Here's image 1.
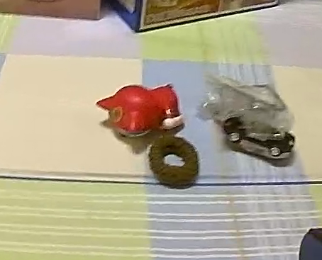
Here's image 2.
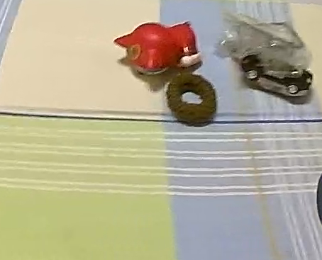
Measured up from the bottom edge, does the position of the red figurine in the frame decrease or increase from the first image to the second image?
Increase

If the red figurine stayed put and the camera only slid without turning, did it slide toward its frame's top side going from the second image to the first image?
Yes

